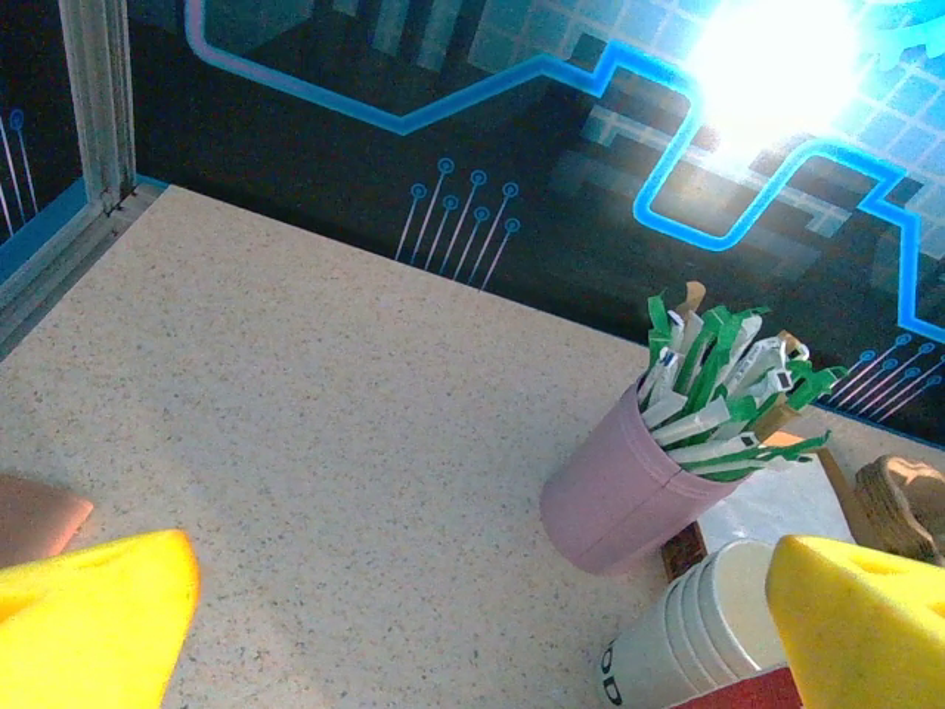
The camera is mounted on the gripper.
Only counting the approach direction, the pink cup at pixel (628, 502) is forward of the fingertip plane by twenty-six centimetres.
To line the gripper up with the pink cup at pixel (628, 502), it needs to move eleven centimetres right.
